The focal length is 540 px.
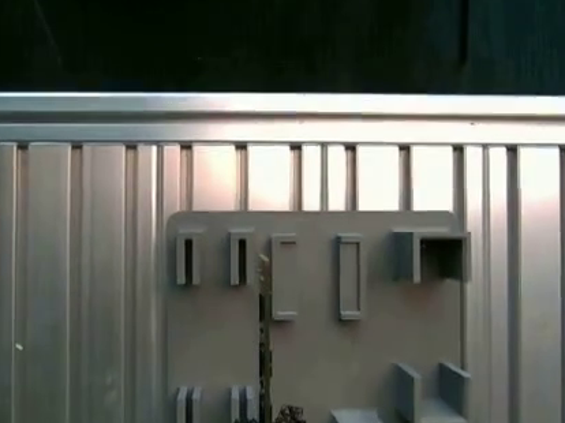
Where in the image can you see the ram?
(264, 333)

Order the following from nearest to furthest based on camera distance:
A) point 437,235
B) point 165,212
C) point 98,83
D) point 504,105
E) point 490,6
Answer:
1. point 437,235
2. point 165,212
3. point 504,105
4. point 98,83
5. point 490,6

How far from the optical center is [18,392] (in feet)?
1.204

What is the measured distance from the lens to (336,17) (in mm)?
1221

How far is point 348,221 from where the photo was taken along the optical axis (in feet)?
1.278

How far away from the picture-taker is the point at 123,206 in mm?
380

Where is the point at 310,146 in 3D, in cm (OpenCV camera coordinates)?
(1.9, -4.7, 39.6)

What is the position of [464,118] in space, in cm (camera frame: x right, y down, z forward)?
(13.1, -6.8, 40.7)

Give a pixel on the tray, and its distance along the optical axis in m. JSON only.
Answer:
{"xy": [311, 362], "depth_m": 0.383}

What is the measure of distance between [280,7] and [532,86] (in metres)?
0.594

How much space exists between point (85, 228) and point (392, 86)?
97.7 cm

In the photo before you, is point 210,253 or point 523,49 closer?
point 210,253

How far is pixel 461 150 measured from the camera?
0.410 meters

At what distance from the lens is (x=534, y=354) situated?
16.02 inches

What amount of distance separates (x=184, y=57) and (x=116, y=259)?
89.2cm

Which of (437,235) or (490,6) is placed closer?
(437,235)

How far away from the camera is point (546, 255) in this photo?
0.411 m

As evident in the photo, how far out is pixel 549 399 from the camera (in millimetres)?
407

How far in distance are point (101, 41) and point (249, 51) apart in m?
0.327
